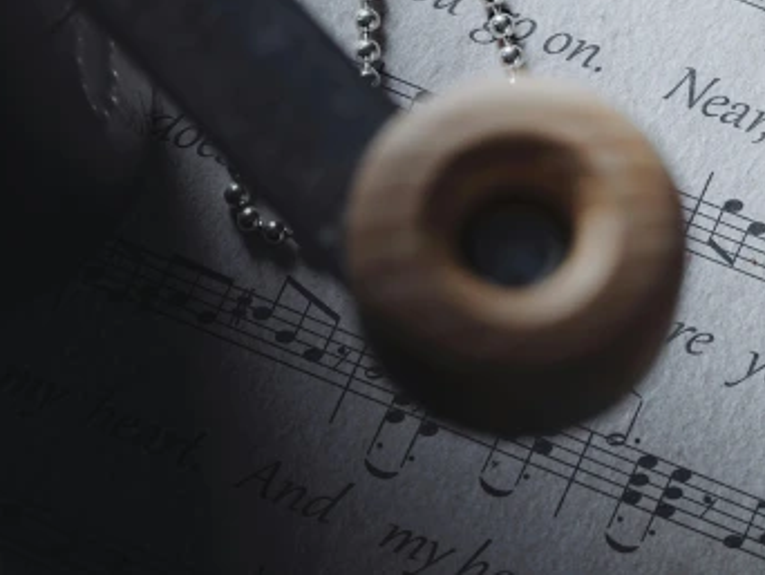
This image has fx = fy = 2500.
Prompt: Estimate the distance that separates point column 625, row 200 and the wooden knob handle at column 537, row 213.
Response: 0.007 metres

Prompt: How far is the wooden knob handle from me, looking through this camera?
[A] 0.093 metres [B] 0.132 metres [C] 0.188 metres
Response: [C] 0.188 metres

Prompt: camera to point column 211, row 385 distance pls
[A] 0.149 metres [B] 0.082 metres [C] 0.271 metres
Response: [C] 0.271 metres

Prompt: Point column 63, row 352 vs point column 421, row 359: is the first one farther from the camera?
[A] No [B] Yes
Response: [B] Yes

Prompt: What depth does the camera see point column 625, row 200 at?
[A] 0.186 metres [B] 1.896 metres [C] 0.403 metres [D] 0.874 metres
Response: [A] 0.186 metres

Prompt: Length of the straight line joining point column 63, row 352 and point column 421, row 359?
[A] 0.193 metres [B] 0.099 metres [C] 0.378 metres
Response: [B] 0.099 metres

